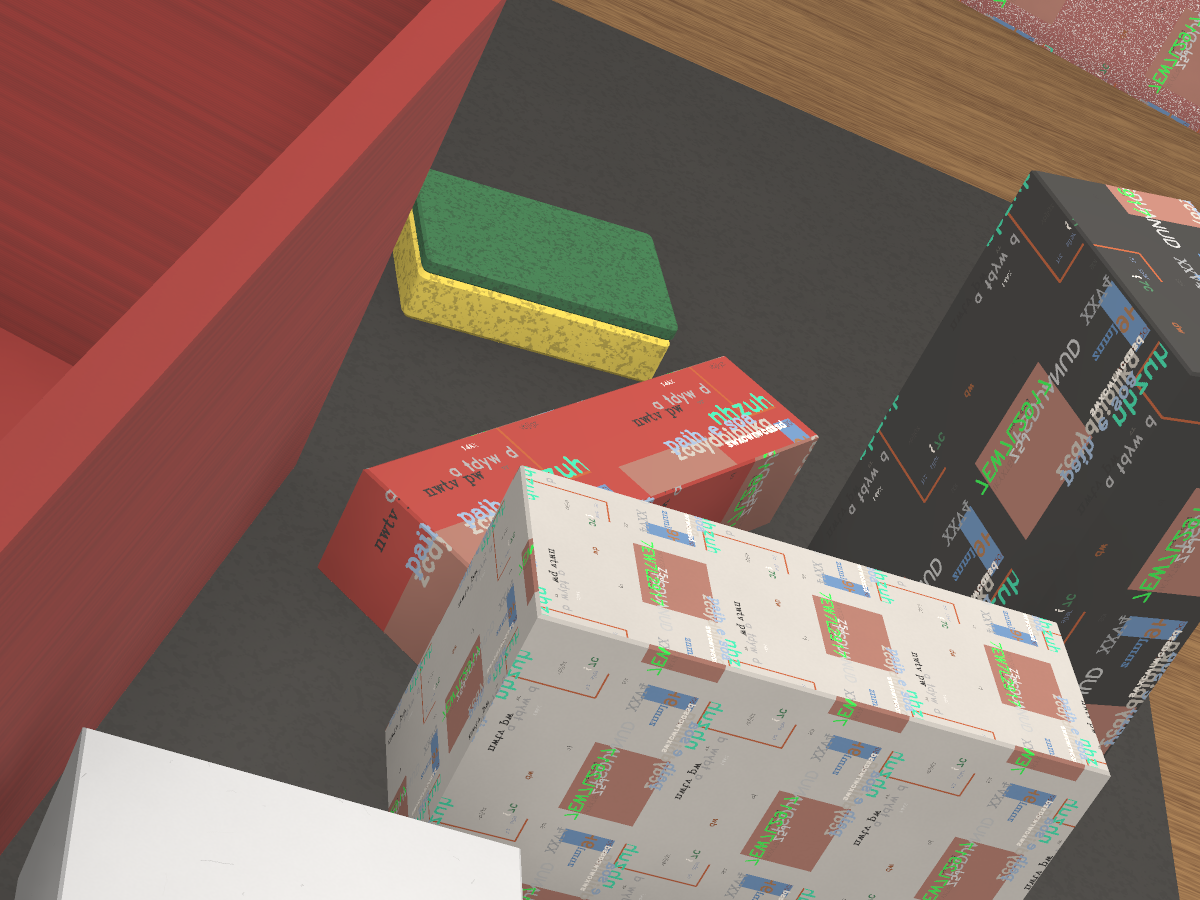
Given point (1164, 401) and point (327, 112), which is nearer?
point (327, 112)

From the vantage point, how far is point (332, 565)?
780mm

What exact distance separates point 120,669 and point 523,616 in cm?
10.7

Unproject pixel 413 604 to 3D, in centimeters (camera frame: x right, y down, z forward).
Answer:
(-5.2, 4.3, 76.4)

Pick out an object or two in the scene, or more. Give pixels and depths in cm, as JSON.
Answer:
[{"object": "sponge", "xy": [534, 277], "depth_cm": 91.9}]

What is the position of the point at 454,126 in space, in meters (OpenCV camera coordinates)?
(-0.056, -0.124, 1.039)

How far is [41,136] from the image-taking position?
77.5 centimetres

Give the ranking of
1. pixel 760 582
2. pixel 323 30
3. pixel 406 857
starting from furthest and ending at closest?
pixel 323 30
pixel 760 582
pixel 406 857

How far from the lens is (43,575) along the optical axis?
0.51 meters

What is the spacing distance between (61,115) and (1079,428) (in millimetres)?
300

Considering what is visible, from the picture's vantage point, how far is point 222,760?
70.4 cm

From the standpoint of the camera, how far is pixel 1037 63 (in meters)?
3.39

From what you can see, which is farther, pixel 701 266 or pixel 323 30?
pixel 701 266

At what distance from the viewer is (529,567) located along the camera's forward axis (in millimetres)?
659

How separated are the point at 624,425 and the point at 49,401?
1.166 feet

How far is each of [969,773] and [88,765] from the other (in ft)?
0.73

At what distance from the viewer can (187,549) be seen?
687mm

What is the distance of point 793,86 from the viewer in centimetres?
301.3
